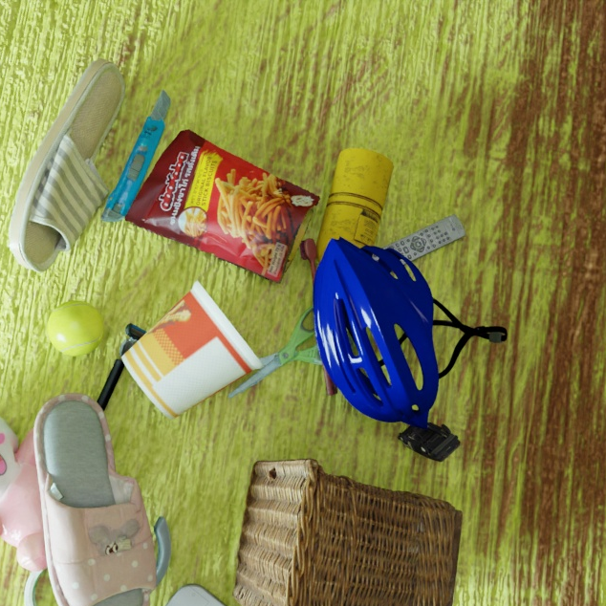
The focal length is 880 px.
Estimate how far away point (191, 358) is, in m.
0.946
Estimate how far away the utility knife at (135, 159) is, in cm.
108.8
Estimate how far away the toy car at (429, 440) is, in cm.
102.7
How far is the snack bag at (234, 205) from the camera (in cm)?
107.8
